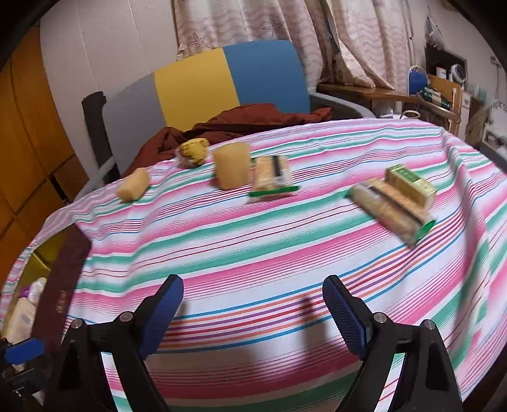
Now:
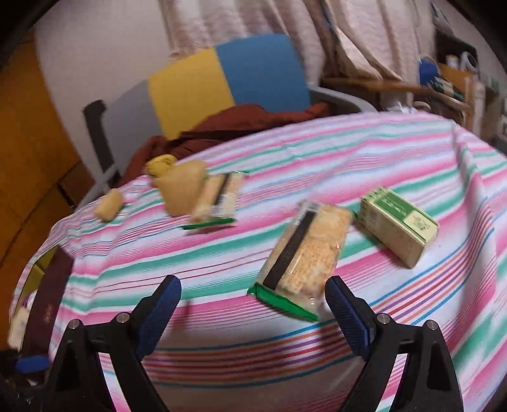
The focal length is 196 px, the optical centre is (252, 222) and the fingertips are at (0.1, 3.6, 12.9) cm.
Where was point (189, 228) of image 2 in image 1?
[255, 196]
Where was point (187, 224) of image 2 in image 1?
[254, 192]
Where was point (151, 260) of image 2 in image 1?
[216, 226]
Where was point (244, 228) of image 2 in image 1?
[307, 196]
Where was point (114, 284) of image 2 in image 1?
[166, 255]
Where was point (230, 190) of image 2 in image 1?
[284, 167]
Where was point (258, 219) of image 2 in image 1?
[315, 189]
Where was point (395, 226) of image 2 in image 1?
[408, 185]
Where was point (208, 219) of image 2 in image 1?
[273, 187]
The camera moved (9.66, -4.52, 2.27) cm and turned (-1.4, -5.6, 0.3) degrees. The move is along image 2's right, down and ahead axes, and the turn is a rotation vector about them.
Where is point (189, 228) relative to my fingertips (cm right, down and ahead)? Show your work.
Match in image 1: (255, 196)
Lens distortion: small
Without the rotation = (255, 196) rotated by (1.4, 5.6, -0.3) degrees = (274, 191)
Shift in x = 274 - 189 = 85 px
Pixels from centre = 274 - 252 = 22 px
Depth = (focal length · move right - pixels from centre · move ahead) / shift = (196 · 9.66 - 22 · 2.27) / 85 = (1893.36 - 49.94) / 85 = 1843.42 / 85 = 21.7 cm
Right of the camera ≈ -7.2 cm
Down from the camera ≈ 0.8 cm
From the fingertips = (right, down, depth) - fingertips = (-7.2, 0.8, 21.7) - (0.1, 3.6, 12.9) = (-7.3, -2.8, 8.8) cm
If I closed now, would that point be between the fingertips? no
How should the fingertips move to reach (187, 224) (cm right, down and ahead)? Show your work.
Match in image 1: (254, 192)
Lens distortion: small
Without the rotation = (254, 192) rotated by (1.4, 5.6, -0.3) degrees = (273, 187)
Shift in x = 273 - 187 = 86 px
Pixels from centre = 273 - 252 = 21 px
Depth = (focal length · move right - pixels from centre · move ahead) / shift = (196 · 9.66 - 21 · 2.27) / 86 = (1893.36 - 47.67) / 86 = 1845.69 / 86 = 21.5 cm
Right of the camera ≈ -7.3 cm
Down from the camera ≈ 0.2 cm
From the fingertips = (right, down, depth) - fingertips = (-7.3, 0.2, 21.5) - (0.1, 3.6, 12.9) = (-7.4, -3.4, 8.6) cm
If I closed now, would that point be between the fingertips? no
